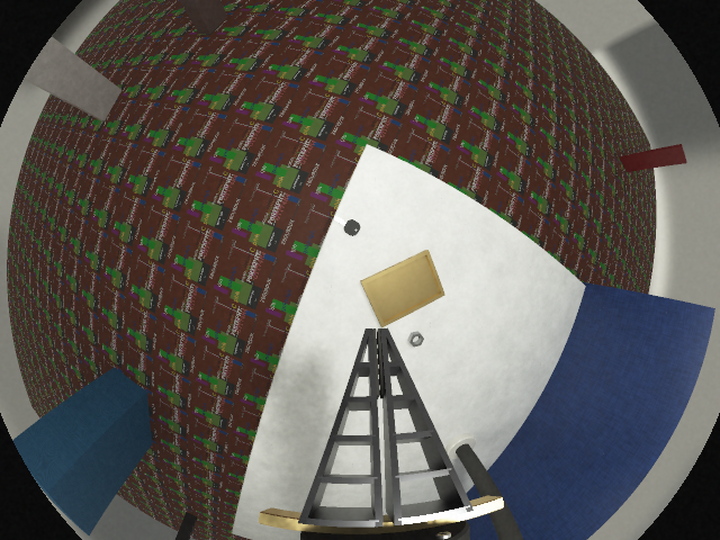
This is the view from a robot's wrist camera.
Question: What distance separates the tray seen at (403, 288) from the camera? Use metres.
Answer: Approximately 0.43 metres.

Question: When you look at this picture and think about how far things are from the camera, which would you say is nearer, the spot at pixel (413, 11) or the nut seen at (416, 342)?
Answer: It's the nut seen at (416, 342).

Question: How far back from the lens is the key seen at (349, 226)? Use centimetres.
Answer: It's 41 centimetres away.

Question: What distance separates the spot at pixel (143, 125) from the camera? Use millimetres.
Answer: Roughly 881 millimetres.

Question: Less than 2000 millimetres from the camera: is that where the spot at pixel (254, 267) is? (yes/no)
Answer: yes

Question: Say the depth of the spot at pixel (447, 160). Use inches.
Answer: About 46 inches from the camera.

